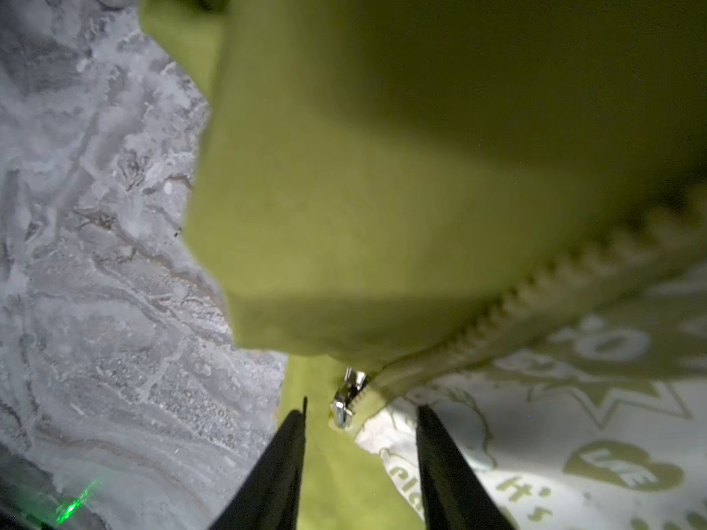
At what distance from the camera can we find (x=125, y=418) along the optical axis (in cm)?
18.2

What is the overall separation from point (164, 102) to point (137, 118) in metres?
0.02

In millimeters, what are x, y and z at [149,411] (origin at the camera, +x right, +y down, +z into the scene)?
(-116, 78, 175)

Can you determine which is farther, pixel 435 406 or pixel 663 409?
pixel 435 406

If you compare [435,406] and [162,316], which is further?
[162,316]

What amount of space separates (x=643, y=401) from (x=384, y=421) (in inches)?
3.09

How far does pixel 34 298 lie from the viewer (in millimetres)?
179

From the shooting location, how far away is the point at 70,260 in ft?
0.54

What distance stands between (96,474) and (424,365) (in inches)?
9.50

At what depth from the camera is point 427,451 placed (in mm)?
82

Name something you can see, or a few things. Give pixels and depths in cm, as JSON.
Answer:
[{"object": "small metal slider", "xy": [345, 405], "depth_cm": 12.5}]

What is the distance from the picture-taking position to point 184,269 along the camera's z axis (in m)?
0.15

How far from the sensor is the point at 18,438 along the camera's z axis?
217 millimetres

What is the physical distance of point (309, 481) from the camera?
14.6 centimetres

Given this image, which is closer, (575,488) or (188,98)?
(575,488)

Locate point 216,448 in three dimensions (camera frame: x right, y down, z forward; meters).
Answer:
(-0.075, 0.094, 0.168)

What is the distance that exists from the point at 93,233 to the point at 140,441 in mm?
118

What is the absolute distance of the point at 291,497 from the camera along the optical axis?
8.0cm
